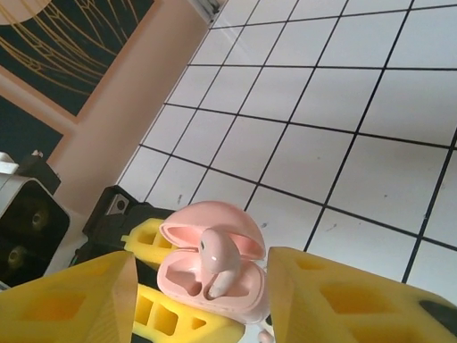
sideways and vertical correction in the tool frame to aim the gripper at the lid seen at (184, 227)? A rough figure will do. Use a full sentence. The in-plane displacement from the gripper axis to the lid seen at (184, 227) amounts to 1 cm left and 3 cm down.
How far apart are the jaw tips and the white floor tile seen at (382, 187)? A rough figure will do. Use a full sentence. From the end effector fingertips to the white floor tile seen at (382, 187) it is 35 cm.
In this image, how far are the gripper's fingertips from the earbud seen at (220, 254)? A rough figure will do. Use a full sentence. From the fingertips, the distance to the earbud seen at (220, 254) comes to 4 cm.
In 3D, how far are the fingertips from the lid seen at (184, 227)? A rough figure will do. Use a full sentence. The lid seen at (184, 227) lies roughly 5 cm from the fingertips.
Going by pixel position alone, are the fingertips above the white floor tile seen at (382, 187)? No.
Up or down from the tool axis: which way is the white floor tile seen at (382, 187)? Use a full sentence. In the gripper's own frame, the vertical direction toward the white floor tile seen at (382, 187) is down.
